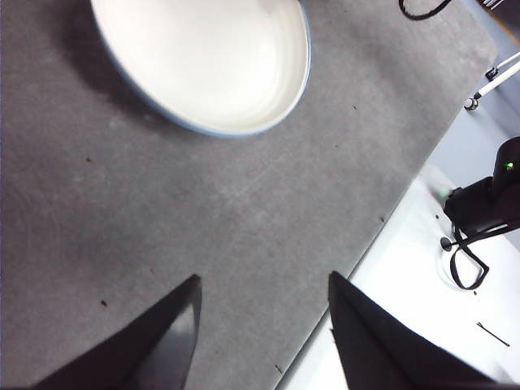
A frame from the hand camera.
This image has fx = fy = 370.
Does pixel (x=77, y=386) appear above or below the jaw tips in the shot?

Pixel (x=77, y=386) appears below the jaw tips in the shot.

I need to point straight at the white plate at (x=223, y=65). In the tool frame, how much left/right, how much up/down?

It's 4.6 cm to the left and 6.3 cm up.

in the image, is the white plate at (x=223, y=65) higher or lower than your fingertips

The white plate at (x=223, y=65) is higher in the image.

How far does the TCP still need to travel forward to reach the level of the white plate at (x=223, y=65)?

About 30.5 cm along the axis.

